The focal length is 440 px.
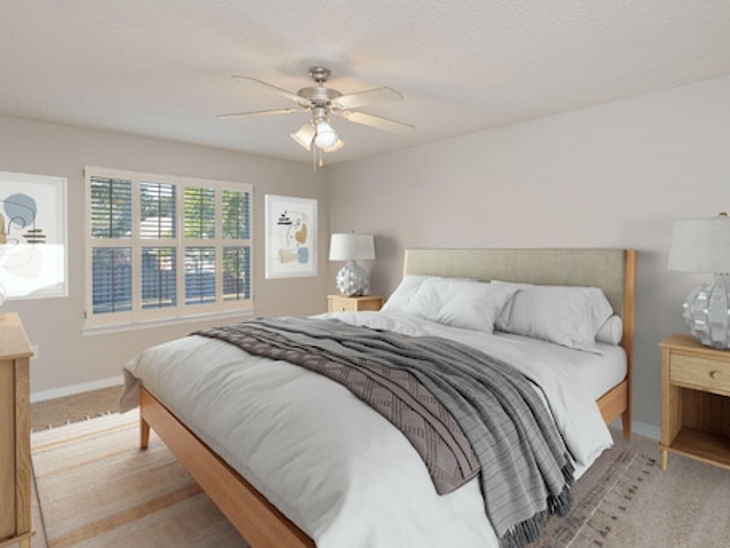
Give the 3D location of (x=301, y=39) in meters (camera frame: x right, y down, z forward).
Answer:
(-0.30, -1.17, 2.19)

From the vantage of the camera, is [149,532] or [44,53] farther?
[44,53]

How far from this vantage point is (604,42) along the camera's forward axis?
6.79 feet

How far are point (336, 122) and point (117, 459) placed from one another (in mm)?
2820

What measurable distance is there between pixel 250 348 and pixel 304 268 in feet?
10.6

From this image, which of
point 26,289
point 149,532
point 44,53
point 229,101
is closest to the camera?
point 149,532

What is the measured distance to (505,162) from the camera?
363cm

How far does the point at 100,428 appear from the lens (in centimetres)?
329

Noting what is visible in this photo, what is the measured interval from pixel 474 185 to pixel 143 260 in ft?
10.6

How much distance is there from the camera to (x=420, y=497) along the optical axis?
130 cm

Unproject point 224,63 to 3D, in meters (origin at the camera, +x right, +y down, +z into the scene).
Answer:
(-0.77, -1.18, 2.52)

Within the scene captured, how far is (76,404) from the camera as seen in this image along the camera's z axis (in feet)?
12.5

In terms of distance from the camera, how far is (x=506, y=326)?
116 inches

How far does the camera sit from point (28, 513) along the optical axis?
1872 mm

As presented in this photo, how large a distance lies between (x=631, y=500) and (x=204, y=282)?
13.7ft

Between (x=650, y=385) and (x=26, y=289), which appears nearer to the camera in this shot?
(x=650, y=385)

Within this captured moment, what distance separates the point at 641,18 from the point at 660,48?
0.40 metres

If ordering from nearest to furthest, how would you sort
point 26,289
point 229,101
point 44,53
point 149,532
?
point 149,532, point 44,53, point 229,101, point 26,289

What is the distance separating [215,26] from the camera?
211cm

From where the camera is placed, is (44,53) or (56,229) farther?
(56,229)

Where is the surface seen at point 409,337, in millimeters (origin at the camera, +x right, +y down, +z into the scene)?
(269, 362, 2520)

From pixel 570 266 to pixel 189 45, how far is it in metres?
2.78

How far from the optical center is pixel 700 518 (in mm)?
1956
